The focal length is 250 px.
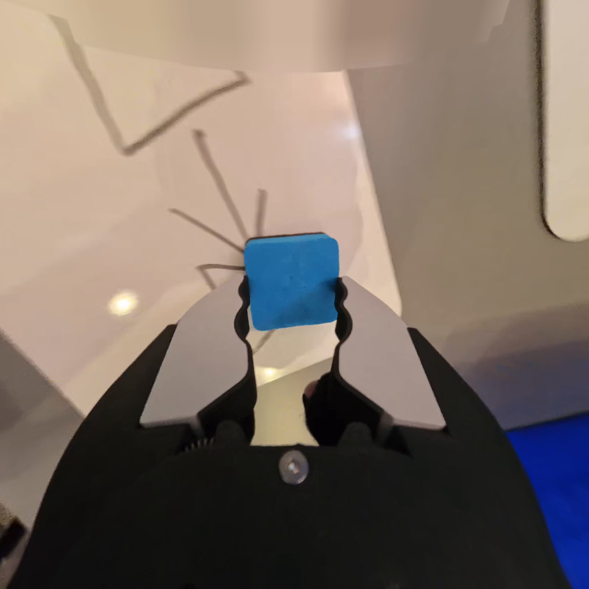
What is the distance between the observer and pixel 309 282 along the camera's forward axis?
135mm

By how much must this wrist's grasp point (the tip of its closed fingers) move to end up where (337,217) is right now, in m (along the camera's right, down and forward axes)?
(0.027, -0.039, 0.005)

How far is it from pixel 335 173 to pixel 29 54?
146 millimetres

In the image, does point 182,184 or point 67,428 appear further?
point 67,428

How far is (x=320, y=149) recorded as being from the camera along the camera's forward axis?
0.445 feet

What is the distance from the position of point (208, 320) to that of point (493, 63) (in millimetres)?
199

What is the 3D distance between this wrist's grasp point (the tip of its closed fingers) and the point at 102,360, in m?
0.13

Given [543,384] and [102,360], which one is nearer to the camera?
[102,360]

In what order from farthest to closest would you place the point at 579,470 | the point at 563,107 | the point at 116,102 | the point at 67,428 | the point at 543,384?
the point at 543,384 → the point at 579,470 → the point at 67,428 → the point at 563,107 → the point at 116,102

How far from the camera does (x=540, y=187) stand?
162 millimetres

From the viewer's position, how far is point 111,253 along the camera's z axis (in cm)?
13.8

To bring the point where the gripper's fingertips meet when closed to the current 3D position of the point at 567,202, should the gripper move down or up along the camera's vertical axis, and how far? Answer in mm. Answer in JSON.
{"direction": "up", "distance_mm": 53}

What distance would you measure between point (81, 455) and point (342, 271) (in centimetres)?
14.1

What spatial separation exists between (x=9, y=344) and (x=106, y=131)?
0.447ft

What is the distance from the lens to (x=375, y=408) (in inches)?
2.55

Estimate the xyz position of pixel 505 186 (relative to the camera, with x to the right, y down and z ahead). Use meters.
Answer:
(0.135, -0.069, 0.158)

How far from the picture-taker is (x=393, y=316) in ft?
0.32

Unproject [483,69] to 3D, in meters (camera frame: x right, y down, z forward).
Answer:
(0.103, -0.122, 0.134)

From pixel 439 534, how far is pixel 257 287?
11.0 cm

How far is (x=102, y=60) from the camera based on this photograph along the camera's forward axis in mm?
111

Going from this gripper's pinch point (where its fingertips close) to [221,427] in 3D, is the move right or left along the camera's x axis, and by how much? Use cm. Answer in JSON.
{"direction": "left", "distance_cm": 1.7}

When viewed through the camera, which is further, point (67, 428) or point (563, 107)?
point (67, 428)

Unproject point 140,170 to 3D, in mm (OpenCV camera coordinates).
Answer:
(-79, -64, 127)

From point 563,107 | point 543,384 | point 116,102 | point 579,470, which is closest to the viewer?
point 116,102

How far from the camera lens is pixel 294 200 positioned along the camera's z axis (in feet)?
0.47

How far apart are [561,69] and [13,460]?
42.3 cm

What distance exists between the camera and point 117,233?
0.443 feet
